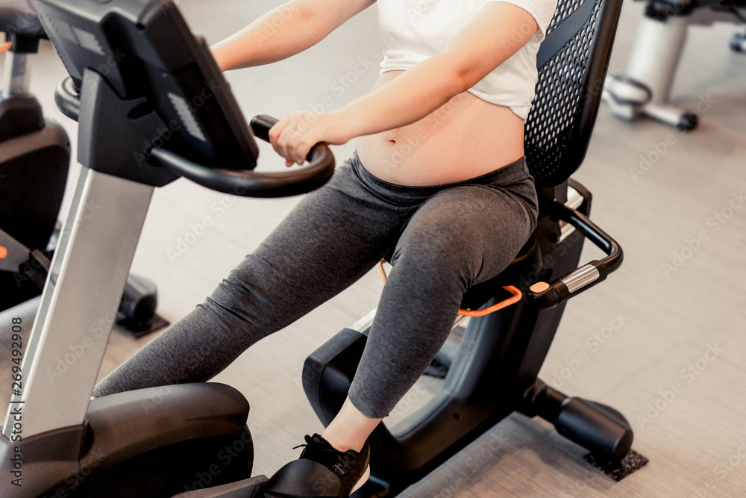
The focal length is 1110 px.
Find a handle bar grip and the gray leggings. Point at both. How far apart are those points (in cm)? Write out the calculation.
Handle bar grip: at (254, 178), depth ≈ 162.8 cm
Gray leggings: at (341, 257), depth ≈ 214.8 cm
Gap in the image plane ≈ 16.5 cm
Depth gap = 214.8 - 162.8 = 52.0 cm
Straight-line distance = √(gap in the image plane² + depth gap²) = √(16.5² + 52.0²) = 54.6 cm
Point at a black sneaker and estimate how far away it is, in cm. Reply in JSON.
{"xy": [338, 461], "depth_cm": 202.4}
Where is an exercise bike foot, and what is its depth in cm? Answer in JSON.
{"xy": [581, 421], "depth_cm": 248.5}
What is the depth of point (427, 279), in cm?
192.8
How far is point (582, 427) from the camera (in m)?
2.481
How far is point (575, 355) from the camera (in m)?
2.860
